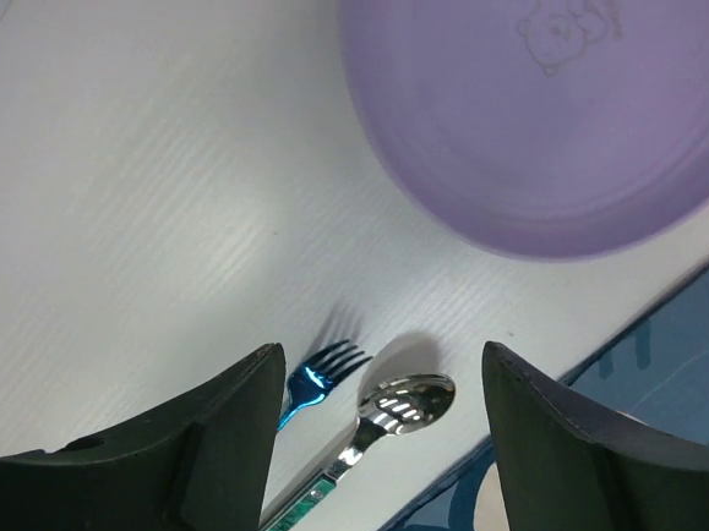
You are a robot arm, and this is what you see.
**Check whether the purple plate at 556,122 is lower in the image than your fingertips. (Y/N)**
N

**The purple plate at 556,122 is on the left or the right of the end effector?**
right

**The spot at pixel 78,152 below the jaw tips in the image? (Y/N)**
N

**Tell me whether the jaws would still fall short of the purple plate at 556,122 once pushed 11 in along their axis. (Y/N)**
N

